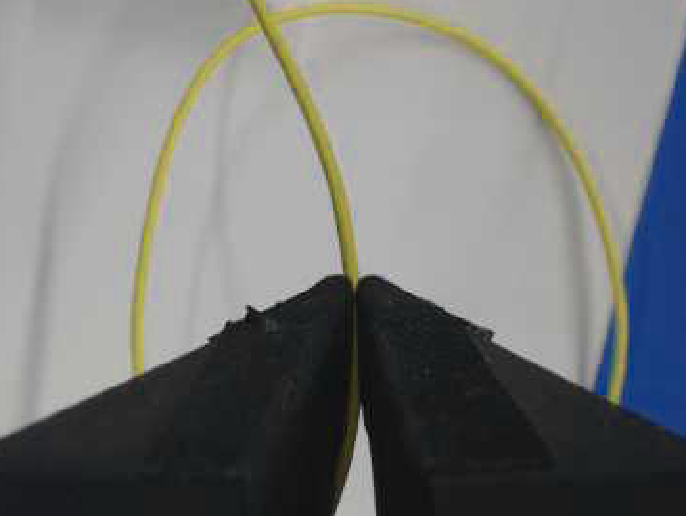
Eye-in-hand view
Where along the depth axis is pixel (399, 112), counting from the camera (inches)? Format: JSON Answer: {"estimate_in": 11}
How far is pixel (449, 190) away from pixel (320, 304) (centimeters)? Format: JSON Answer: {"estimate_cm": 14}
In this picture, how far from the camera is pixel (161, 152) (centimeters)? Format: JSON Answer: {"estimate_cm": 26}
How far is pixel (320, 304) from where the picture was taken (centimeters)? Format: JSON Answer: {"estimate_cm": 14}
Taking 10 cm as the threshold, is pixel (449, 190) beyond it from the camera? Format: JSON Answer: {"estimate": true}
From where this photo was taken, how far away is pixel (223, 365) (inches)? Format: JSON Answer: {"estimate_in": 4}
